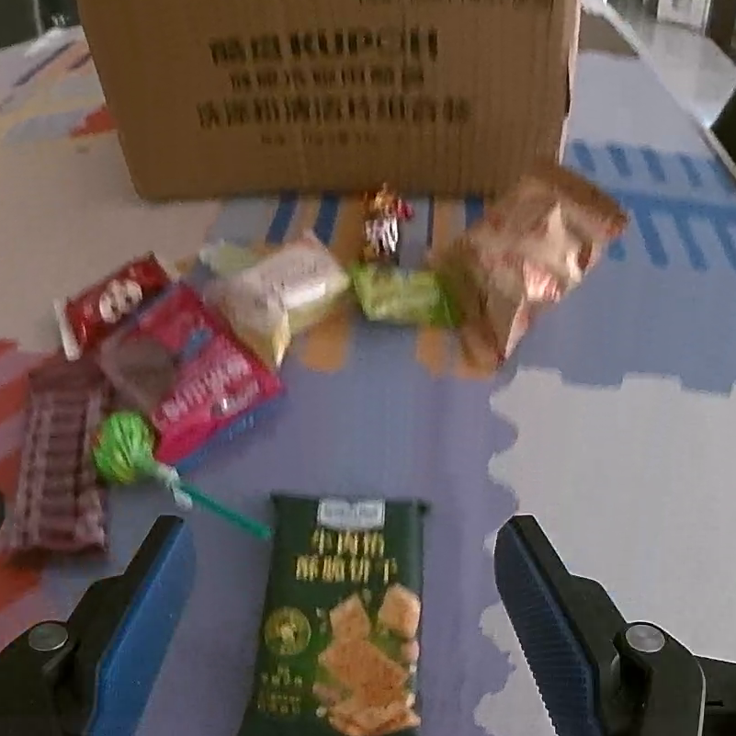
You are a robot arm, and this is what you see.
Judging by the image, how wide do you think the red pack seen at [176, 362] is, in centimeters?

To fit around the red pack seen at [176, 362], the fingers should spread 4.6 centimeters.

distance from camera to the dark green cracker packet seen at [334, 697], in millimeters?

The estimated depth of the dark green cracker packet seen at [334, 697] from the camera is 136 millimeters.

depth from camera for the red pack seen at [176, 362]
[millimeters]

The range from the camera to the red pack seen at [176, 362] is 211 millimeters.

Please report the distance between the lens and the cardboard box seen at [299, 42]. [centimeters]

The cardboard box seen at [299, 42] is at a depth of 21.8 centimeters.

